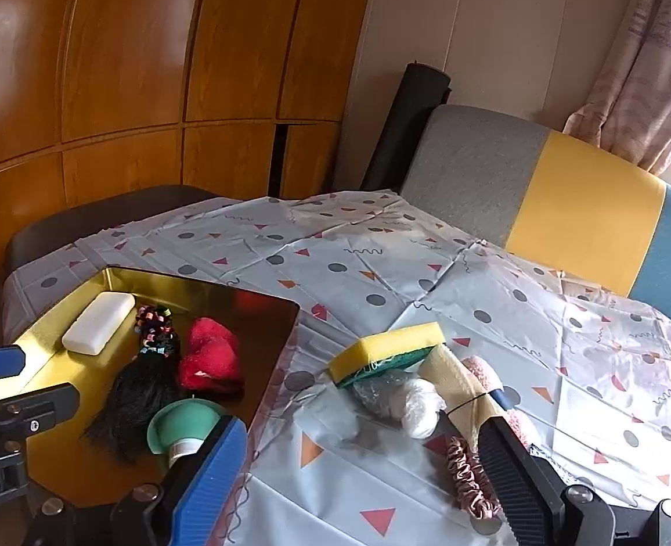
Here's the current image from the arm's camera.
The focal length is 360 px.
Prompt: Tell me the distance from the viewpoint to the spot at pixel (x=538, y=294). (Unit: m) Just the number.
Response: 0.607

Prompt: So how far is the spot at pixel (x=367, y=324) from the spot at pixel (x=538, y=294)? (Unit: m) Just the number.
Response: 0.387

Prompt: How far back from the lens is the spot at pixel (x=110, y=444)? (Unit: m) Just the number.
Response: 0.234

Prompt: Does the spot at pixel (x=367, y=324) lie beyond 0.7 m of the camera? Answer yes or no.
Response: no

